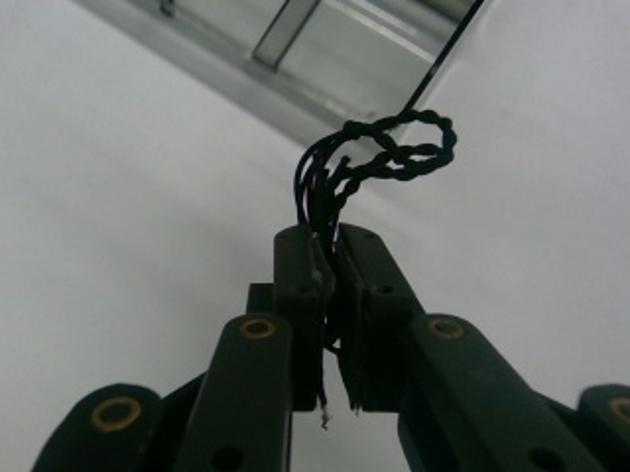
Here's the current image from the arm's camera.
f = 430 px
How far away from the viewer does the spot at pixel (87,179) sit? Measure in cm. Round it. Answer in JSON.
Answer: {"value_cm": 19}
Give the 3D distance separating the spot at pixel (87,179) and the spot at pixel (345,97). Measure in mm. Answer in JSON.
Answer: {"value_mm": 121}
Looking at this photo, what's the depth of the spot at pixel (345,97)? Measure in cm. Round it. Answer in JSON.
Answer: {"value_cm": 18}
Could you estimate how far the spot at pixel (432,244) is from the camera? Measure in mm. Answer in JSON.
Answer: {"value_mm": 176}
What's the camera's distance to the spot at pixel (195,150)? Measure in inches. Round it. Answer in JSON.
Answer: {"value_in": 7}
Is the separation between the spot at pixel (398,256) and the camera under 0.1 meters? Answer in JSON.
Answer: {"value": false}
